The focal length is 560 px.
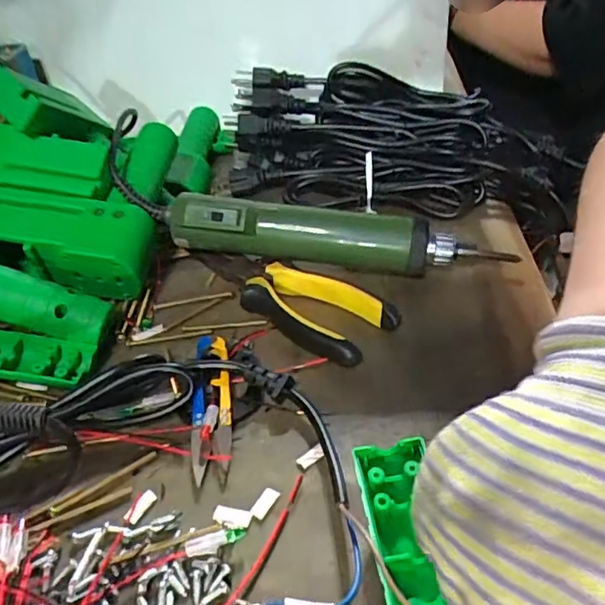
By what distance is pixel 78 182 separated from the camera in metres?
0.399

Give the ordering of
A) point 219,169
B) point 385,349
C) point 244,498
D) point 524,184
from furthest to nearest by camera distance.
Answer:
point 219,169
point 524,184
point 385,349
point 244,498

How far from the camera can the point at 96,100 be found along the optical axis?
0.582 metres

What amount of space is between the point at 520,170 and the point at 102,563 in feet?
1.428

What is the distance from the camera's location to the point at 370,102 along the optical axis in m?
0.545

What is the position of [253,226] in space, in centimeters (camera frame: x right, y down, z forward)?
(-3.4, -5.3, 39.4)

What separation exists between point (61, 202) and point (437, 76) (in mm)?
389

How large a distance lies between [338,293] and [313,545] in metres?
0.173

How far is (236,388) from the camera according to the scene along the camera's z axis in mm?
332

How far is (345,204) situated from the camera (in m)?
0.496

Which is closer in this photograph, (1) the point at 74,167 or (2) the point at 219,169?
(1) the point at 74,167

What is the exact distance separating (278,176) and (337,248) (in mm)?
150

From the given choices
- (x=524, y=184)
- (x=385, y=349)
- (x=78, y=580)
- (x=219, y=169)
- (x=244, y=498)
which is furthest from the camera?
(x=219, y=169)

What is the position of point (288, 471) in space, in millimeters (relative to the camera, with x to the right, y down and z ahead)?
(-7, 87, 288)

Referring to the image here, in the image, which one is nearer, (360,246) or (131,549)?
(131,549)

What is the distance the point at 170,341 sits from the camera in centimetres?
37.7

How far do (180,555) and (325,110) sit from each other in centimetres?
42.0

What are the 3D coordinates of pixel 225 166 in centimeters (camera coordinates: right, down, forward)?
(-7.6, -13.4, 55.7)

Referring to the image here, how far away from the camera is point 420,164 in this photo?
1.639 feet

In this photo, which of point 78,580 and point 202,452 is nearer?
point 78,580

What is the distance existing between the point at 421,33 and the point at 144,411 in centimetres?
42.6

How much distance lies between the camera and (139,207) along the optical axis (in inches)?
15.36

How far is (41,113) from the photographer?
400 millimetres
